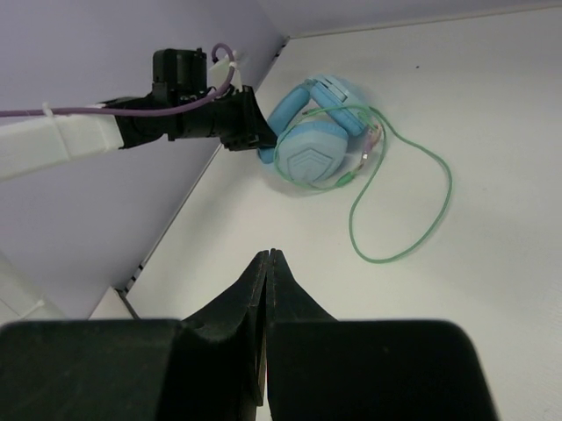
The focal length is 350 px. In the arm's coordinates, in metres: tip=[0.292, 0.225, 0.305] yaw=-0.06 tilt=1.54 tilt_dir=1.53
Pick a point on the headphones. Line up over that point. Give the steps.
Headphones: at (312, 149)
Going straight down, the gripper lands at: (444, 377)
Offset right in the picture ≈ -0.078 m
Offset up in the picture ≈ 0.298 m
Picture right, in the arm's axes = (cos(yaw), sin(yaw)) = (cos(-0.06), sin(-0.06)) = (0.998, -0.060)
Picture up, in the arm's axes = (-sin(yaw), cos(yaw)) = (0.060, 0.998)
Move = offset right × picture right + offset up × picture up = -0.078 × (0.998, -0.060) + 0.298 × (0.060, 0.998) = (-0.060, 0.302) m
New position = tip + move = (0.292, 0.225) + (-0.060, 0.302) = (0.232, 0.527) m
Distance to move = √((-0.060)² + 0.302²) = 0.308 m
Lined up already (within 0.02 m)? 0.308 ≥ 0.02, so no
